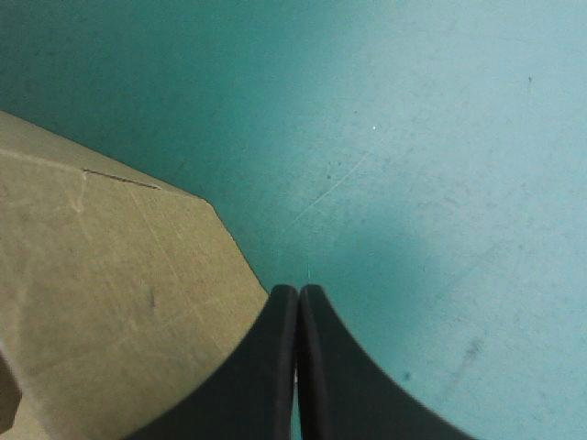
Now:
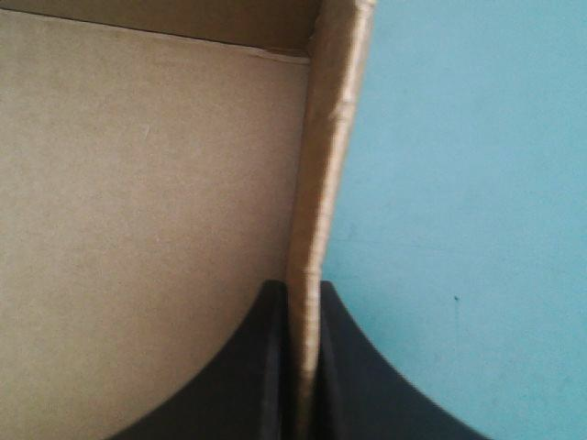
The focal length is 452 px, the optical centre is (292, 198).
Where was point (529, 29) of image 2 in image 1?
out of view
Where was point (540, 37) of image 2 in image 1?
out of view
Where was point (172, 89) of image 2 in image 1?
out of view
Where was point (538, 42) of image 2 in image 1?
out of view
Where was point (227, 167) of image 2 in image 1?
out of view
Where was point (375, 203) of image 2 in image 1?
[462, 23]
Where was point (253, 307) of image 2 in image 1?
on the gripper
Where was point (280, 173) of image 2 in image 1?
out of view
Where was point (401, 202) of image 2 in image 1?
[481, 23]
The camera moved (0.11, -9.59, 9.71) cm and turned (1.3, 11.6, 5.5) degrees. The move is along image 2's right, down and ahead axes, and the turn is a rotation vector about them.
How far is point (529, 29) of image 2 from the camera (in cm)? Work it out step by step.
Same point in image 1: out of view, so can't triangulate
Depth ≈ 16.7 cm
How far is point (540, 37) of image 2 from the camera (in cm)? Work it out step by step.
Same point in image 1: out of view, so can't triangulate
Depth ≈ 16.7 cm
